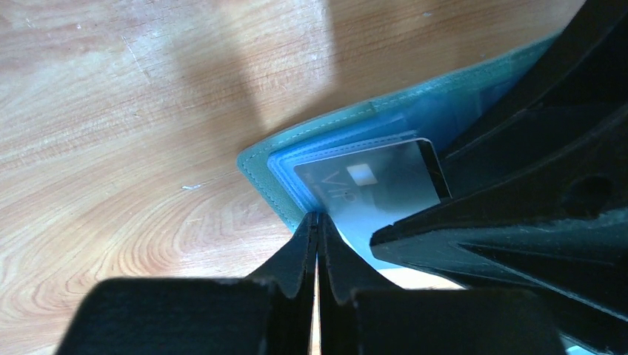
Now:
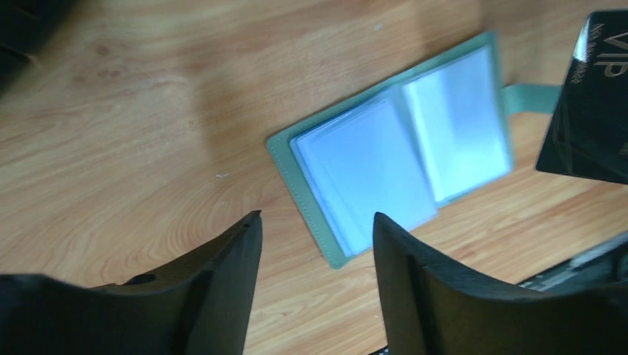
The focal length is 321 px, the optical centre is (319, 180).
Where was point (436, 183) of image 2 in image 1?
hidden
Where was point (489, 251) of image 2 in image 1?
hidden
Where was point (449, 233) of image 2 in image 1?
hidden
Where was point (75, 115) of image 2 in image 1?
out of view
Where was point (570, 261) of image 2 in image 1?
hidden
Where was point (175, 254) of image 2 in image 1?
[133, 276]
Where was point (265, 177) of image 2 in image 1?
[254, 188]
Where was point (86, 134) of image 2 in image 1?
out of view
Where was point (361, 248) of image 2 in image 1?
hidden
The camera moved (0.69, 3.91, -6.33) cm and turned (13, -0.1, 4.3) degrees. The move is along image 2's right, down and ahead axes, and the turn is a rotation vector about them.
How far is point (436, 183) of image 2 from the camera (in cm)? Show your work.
Match in image 1: hidden, so can't triangulate
Estimated depth ~ 22.5 cm
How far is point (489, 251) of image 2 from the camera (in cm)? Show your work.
Match in image 1: hidden, so can't triangulate
Estimated depth ~ 27.3 cm
